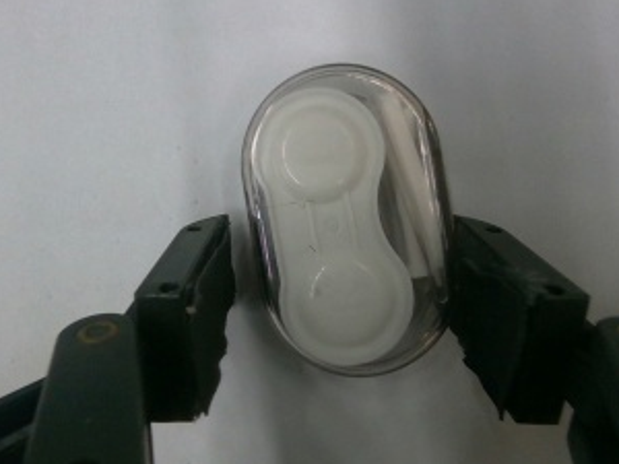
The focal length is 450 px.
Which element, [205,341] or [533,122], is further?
[533,122]

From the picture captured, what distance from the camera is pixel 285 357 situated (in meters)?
0.109

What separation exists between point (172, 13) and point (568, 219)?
0.109m

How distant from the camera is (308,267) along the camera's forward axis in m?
0.092

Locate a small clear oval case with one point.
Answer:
[347,217]

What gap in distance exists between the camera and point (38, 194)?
0.348ft

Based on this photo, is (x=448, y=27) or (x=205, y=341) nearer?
(x=205, y=341)

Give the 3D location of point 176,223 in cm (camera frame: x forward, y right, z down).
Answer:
(10.8, -3.2, -0.2)

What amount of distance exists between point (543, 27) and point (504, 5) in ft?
0.036

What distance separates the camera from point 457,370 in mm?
111

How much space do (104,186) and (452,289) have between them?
0.271 ft

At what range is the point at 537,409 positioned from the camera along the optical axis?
0.235 ft

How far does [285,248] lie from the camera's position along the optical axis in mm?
92

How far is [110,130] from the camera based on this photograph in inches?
4.20

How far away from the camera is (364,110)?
91 millimetres

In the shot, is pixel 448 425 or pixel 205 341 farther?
pixel 448 425

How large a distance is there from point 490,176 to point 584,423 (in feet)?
0.204

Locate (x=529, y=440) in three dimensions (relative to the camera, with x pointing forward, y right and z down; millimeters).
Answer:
(112, 54, 51)
